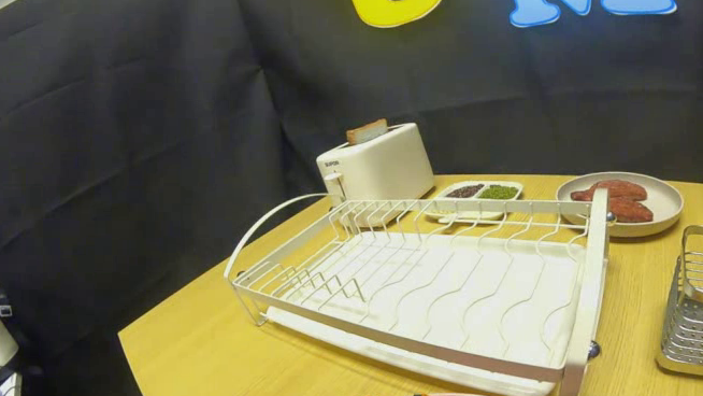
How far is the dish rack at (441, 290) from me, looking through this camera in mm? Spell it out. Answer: three hundred fifty-five millimetres
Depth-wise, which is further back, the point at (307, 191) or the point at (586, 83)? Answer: the point at (307, 191)
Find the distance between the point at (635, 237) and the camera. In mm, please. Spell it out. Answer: three hundred thirty-six millimetres
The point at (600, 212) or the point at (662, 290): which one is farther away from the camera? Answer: the point at (662, 290)
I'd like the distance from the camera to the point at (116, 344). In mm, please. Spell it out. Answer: eight hundred sixteen millimetres
